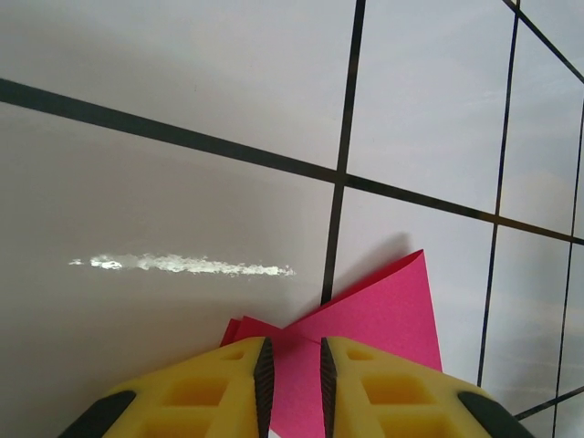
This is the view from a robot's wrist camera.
Q1. Estimate the true distance between the paper plane at [382, 309] and pixel [71, 380].
A1. about 8.6 cm

Q2. dist pixel [419, 328] to pixel [255, 178]?
A2. about 8.1 cm

Q3. Find the depth of the paper plane at [382, 309].
A3. about 11.7 cm

Q4. What's the distance between pixel [56, 67] and pixel [46, 348]?
A4. about 5.3 cm

Q5. Report the depth value at pixel [255, 178].
A5. about 9.2 cm

Q6. I'm trying to tell which is farther from the camera, pixel [56, 67] or pixel [226, 180].
A6. pixel [226, 180]

Q7. From this vantage point, how far off is pixel [46, 348]?
A7. about 6.8 cm

Q8. At what distance from the camera does pixel [71, 380] appear?
A8. about 7.0 cm

